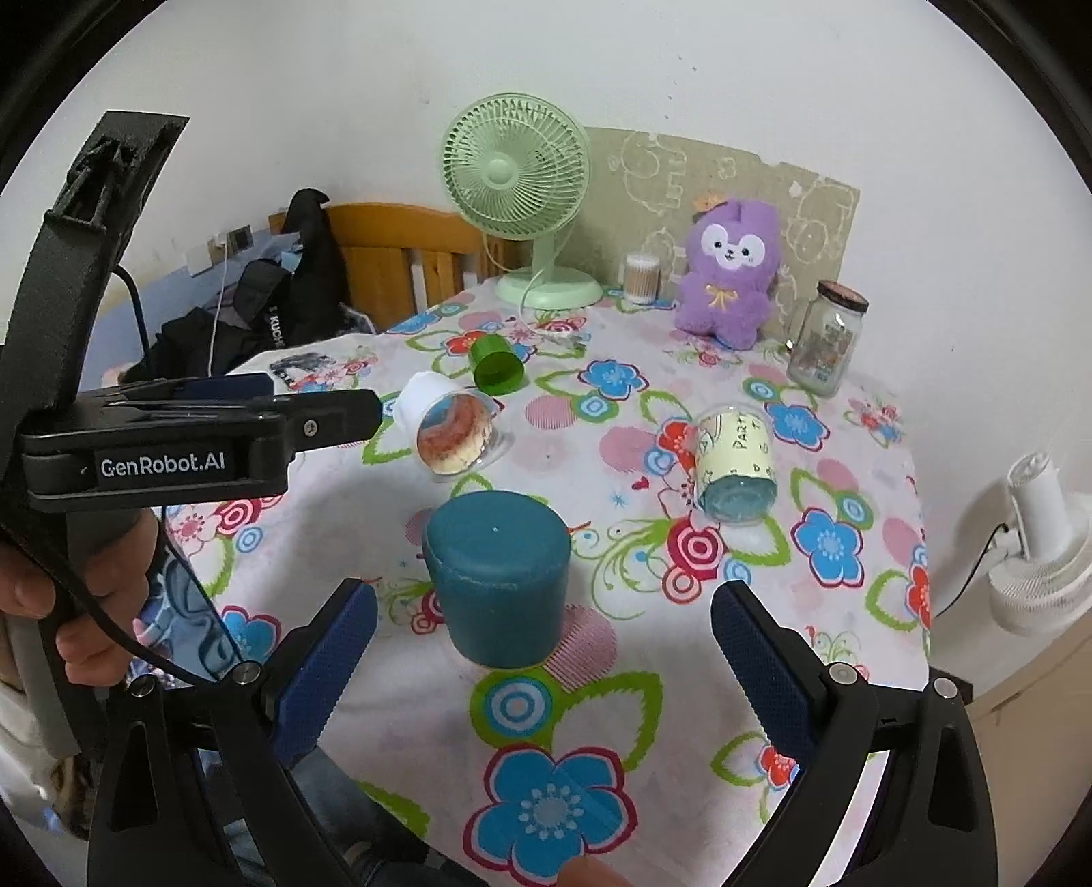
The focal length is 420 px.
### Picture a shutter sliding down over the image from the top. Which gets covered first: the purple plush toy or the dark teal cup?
the purple plush toy

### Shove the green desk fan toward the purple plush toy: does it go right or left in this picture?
right

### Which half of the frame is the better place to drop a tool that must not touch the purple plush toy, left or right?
left

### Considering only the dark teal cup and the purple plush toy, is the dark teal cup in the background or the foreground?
the foreground

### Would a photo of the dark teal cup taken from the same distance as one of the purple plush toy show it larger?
no

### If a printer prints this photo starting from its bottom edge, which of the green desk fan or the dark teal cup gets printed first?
the dark teal cup

